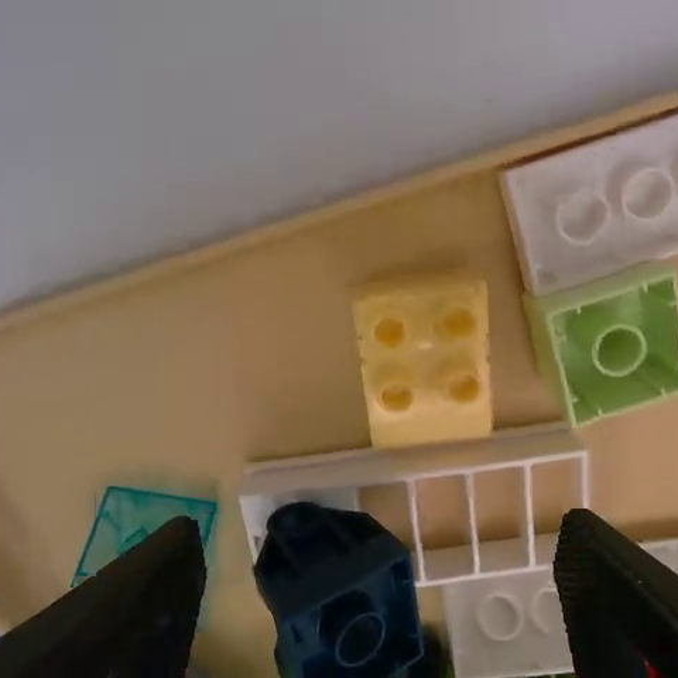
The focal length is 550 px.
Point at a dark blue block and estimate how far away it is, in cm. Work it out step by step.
Position in the image: (346, 593)
Endpoints: (259, 589), (414, 589)
Apparent size = 414 − 259 = 155 px
Actual size ≈ 3.7 cm
Depth = focal length × actual size / apparent size = 550 × 3.7 / 155 = 13.1 cm
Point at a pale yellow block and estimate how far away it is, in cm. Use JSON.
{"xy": [427, 360], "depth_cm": 13.8}
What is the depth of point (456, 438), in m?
0.151
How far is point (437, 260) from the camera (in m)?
0.150
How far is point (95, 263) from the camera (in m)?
0.148
